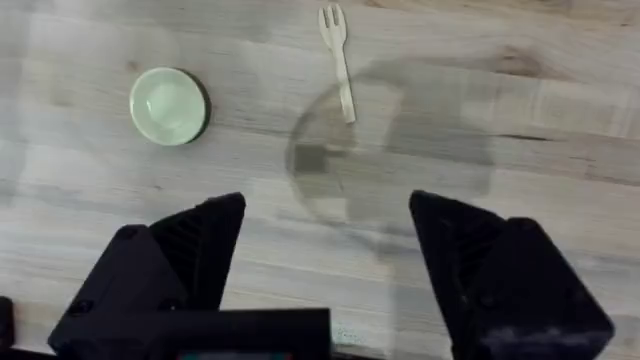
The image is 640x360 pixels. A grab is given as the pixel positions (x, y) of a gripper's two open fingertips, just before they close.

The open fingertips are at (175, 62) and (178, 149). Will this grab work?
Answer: Yes

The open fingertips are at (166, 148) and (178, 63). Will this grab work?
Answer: Yes

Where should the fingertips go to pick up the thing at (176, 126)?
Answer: [[166, 62], [178, 149]]

